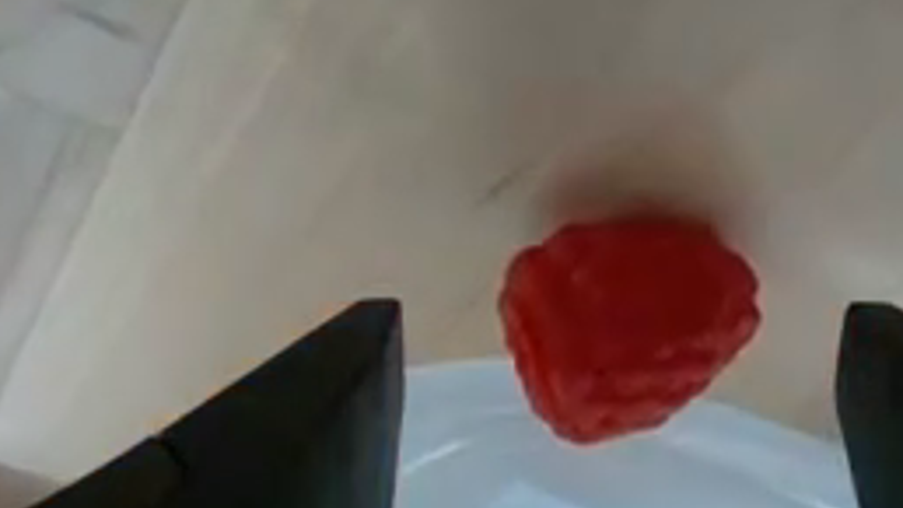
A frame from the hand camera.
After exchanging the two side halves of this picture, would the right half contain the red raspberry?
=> No.
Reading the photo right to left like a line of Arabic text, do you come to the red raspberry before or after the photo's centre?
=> Before.
